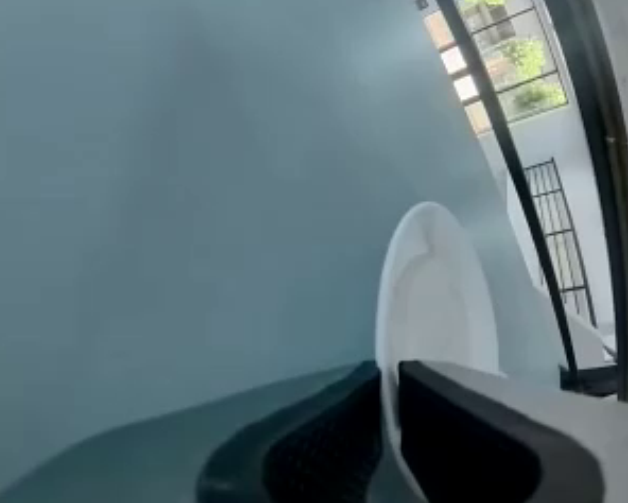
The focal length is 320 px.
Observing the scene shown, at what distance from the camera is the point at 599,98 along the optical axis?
15.55 inches

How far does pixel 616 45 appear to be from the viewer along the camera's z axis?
3507 mm

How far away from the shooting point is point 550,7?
0.35 metres

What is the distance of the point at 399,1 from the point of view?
11.96 inches

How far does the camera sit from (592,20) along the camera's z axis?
322mm

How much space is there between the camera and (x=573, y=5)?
1.055 feet

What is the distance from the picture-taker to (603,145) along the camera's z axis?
0.45 meters

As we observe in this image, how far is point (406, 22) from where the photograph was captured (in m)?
0.30

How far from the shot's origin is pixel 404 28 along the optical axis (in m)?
0.29

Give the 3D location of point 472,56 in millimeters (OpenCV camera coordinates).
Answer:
(290, -371, 491)
